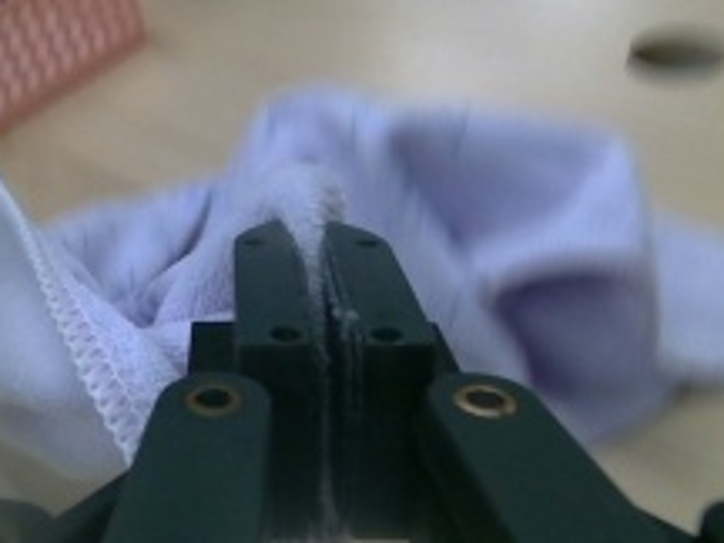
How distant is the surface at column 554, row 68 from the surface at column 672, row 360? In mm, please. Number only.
214
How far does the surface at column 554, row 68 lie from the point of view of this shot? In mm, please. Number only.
434
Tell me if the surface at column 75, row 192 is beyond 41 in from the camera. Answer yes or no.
No
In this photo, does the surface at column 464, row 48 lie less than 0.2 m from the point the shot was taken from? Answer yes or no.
No
